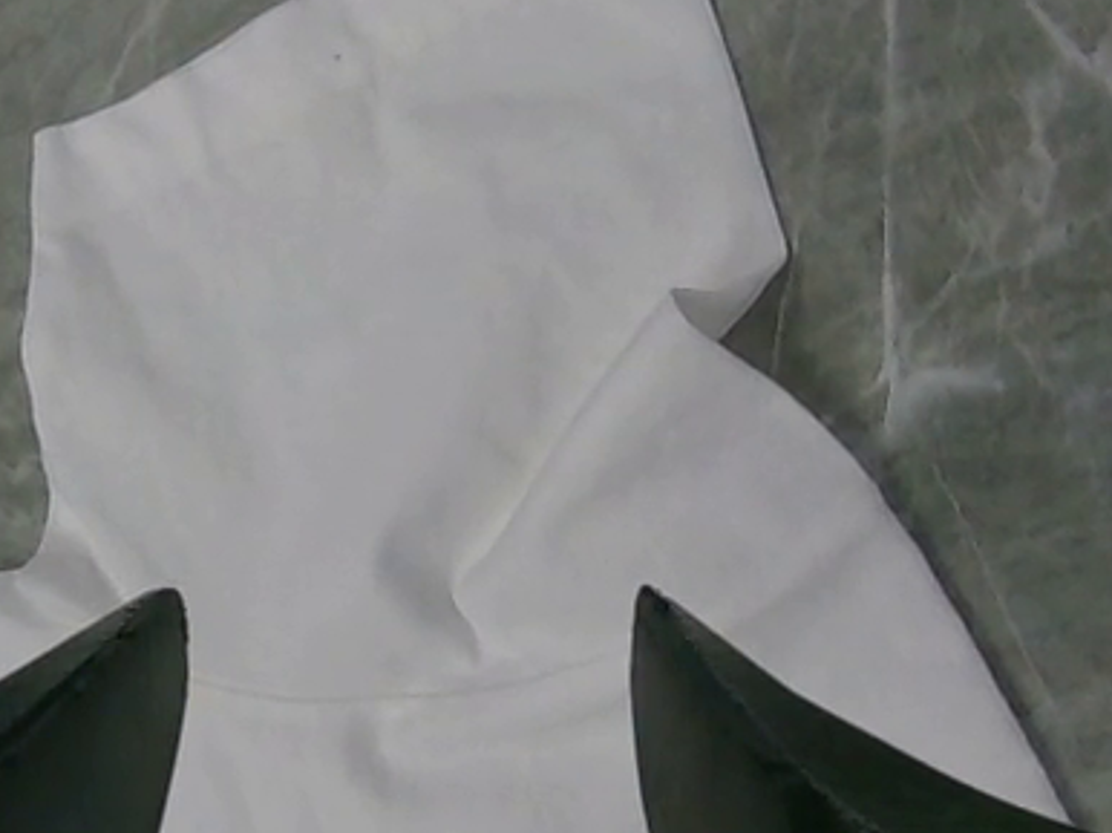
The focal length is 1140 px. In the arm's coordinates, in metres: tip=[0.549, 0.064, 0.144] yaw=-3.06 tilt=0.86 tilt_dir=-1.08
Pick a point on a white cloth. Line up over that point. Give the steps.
White cloth: pixel (378, 390)
Where the gripper would land: (646, 508)
Gap right in the image ≈ -0.070 m
Gap up in the image ≈ 0.026 m
Image right, in the arm's axes = (cos(yaw), sin(yaw)) = (cos(-3.06), sin(-3.06)) = (-0.997, -0.082)
Image up, in the arm's axes = (-sin(yaw), cos(yaw)) = (0.082, -0.997)
Move = gap right × image right + gap up × image up = -0.070 × (-0.997, -0.082) + 0.026 × (0.082, -0.997) = (0.072, -0.020) m
New position = tip + move = (0.549, 0.064) + (0.072, -0.020) = (0.621, 0.044) m
Distance to move = √(0.072² + (-0.020)²) = 0.075 m
Lined up before the move (within 0.02 m)? 0.075 ≥ 0.02, so no
